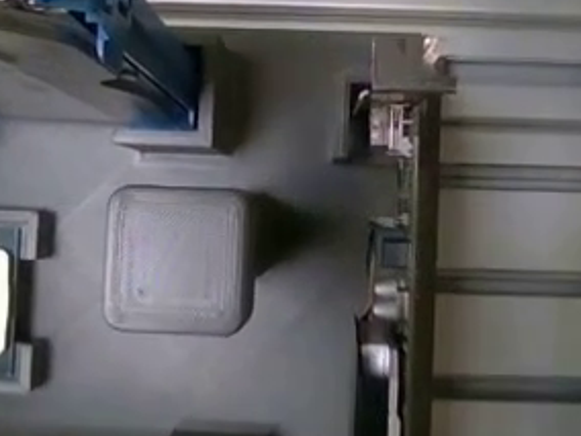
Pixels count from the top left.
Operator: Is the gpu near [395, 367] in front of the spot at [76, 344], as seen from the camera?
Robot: yes
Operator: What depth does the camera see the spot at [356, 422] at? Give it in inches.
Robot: The spot at [356, 422] sits about 9.0 in away.
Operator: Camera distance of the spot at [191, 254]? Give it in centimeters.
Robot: Estimated at 16.0 cm.
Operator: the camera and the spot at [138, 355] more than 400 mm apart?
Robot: no
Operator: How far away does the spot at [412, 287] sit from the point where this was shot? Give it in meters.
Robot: Roughly 0.221 m from the viewpoint.
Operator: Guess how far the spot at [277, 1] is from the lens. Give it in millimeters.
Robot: Its depth is about 306 mm.
